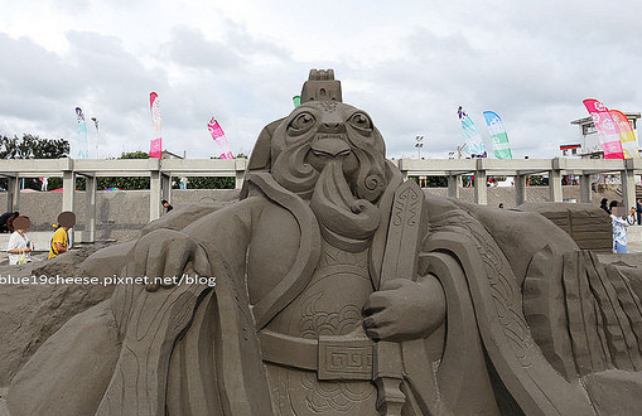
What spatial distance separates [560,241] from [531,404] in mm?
1008

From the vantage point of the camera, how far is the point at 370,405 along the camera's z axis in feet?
8.31

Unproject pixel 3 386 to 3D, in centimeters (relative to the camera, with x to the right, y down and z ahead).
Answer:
(-161, 90, 275)

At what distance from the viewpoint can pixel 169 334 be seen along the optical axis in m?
2.29

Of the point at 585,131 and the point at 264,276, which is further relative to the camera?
the point at 585,131

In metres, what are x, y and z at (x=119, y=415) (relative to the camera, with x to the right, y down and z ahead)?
(-0.79, 0.81, 2.13)

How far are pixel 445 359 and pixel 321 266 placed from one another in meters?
0.77

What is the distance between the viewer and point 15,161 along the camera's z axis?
1540 cm

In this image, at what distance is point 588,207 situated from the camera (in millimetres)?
3726

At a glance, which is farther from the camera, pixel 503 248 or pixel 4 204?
pixel 4 204

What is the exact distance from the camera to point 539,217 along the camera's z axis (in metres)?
3.13

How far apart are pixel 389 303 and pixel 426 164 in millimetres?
13760

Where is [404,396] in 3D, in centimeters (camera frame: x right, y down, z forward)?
(39, 87, 247)

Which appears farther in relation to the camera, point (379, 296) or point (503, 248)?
point (503, 248)

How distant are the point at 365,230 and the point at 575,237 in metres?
1.83

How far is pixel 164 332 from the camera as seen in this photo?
89.7 inches

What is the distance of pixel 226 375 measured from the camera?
2384 mm

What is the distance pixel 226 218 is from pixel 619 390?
211 cm

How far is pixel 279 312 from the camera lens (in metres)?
2.66

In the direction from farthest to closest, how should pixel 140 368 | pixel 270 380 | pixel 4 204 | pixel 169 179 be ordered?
pixel 4 204 → pixel 169 179 → pixel 270 380 → pixel 140 368

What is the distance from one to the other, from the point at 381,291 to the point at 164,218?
1.62 metres

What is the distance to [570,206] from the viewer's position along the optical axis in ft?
12.4

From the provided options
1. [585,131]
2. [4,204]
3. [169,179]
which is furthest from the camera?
[585,131]
